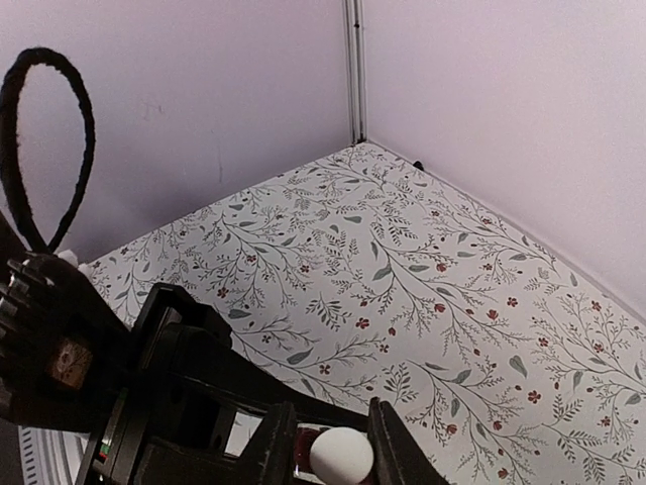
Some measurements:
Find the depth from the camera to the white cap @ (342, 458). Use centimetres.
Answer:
It's about 7.1 centimetres away.
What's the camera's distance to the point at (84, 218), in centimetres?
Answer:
Maybe 56.7 centimetres.
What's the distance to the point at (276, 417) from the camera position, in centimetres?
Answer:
Estimated at 8.4 centimetres.
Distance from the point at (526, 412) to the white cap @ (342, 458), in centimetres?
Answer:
About 35.6 centimetres.
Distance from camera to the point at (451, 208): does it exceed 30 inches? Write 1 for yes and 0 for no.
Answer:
0
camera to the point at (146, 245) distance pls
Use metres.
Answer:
0.584 metres or so.
